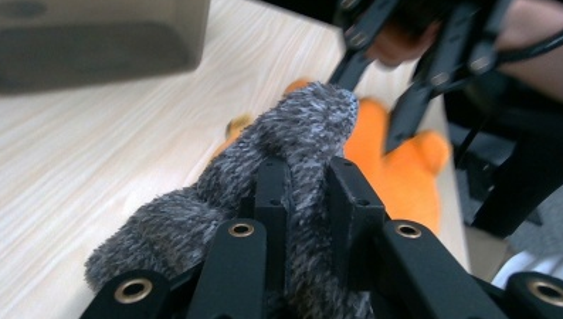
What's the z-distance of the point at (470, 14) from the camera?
Maybe 0.158 m.
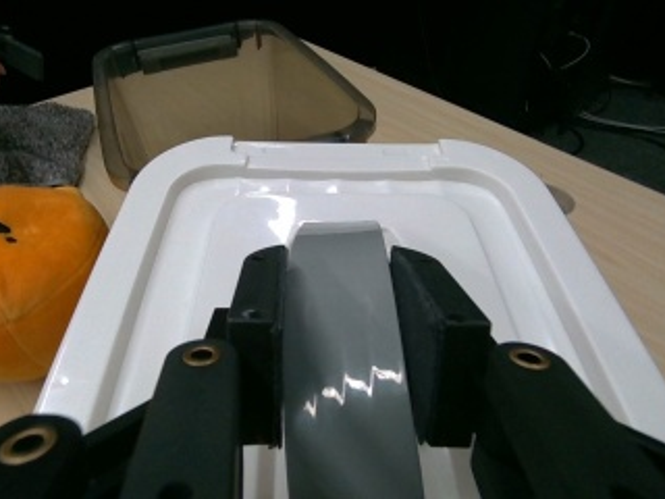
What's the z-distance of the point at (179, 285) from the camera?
Maybe 0.144 m.
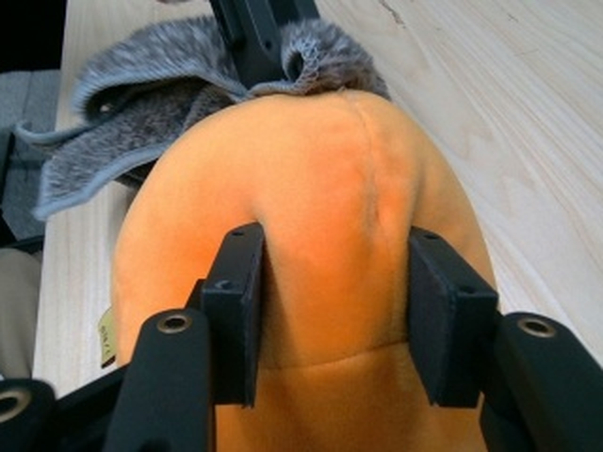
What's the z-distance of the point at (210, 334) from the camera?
Maybe 0.066 m.
